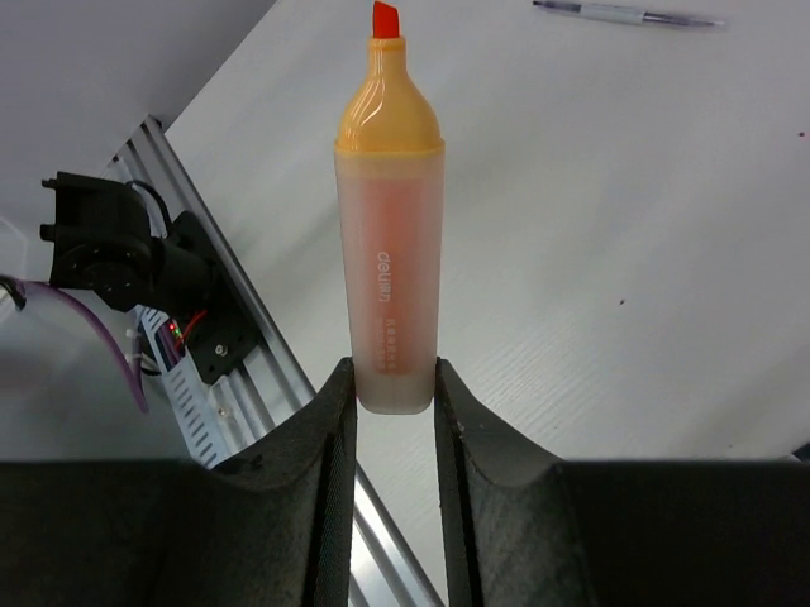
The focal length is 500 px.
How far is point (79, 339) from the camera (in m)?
0.57
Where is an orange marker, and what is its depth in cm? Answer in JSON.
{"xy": [389, 146], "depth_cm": 10.4}
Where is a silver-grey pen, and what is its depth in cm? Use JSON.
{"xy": [690, 19], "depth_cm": 33.2}
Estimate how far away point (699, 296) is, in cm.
28.2
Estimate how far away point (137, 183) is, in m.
0.59
